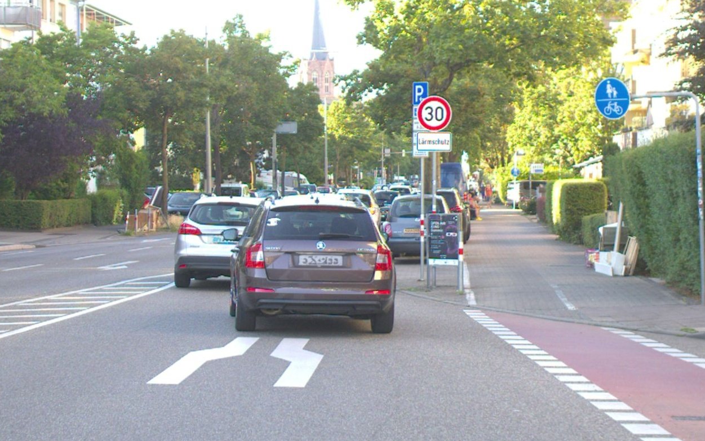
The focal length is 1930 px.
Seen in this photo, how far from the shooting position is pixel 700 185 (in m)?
27.8

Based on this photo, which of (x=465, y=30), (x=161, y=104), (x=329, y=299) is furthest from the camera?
(x=161, y=104)

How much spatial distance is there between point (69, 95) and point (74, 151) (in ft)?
15.7

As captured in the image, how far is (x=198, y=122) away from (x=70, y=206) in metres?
9.58

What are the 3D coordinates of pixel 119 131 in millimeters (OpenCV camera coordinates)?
(-8510, -3221, 70558)

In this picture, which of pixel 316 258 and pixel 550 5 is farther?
pixel 550 5

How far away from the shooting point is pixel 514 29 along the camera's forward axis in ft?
143

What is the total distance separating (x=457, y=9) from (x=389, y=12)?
503cm

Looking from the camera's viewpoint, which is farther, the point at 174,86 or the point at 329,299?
the point at 174,86

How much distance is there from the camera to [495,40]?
43599 mm

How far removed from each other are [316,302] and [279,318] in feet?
1.92

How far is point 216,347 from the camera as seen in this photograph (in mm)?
19282

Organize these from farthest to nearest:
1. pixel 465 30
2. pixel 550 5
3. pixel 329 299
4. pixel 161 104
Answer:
pixel 161 104, pixel 550 5, pixel 465 30, pixel 329 299

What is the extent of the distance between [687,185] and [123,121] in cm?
4391

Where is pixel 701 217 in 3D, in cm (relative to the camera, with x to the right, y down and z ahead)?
(498, -5, 2760)

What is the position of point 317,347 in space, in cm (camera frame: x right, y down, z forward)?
(-35, 127, 1962)

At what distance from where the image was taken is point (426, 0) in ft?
157

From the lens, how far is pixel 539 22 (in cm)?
4354

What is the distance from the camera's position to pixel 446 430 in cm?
1290

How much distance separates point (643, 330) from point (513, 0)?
83.4 feet

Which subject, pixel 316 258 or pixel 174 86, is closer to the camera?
pixel 316 258

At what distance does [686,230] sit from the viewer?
29711 millimetres

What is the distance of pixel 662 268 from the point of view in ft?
115
